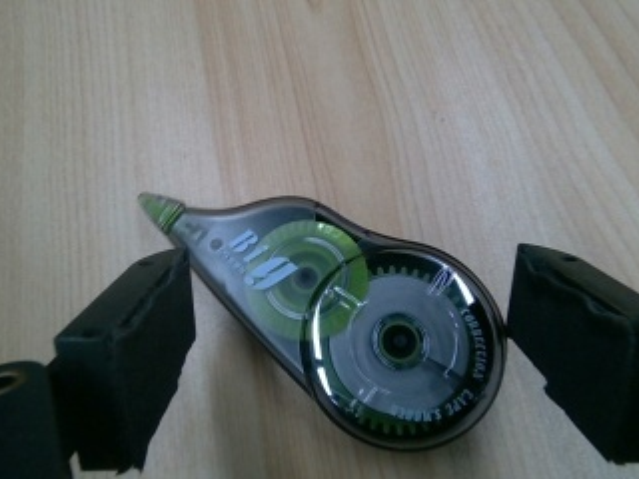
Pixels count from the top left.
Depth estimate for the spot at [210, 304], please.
0.119 m from the camera.
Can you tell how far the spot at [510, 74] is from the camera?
Its depth is about 0.142 m.
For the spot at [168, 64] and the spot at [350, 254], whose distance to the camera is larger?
Probably the spot at [168, 64].
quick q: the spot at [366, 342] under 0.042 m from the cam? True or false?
False
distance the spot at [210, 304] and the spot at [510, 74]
Somewhere around 0.119 m.
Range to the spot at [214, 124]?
Maybe 0.138 m.
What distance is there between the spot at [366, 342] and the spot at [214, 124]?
About 0.089 m apart.
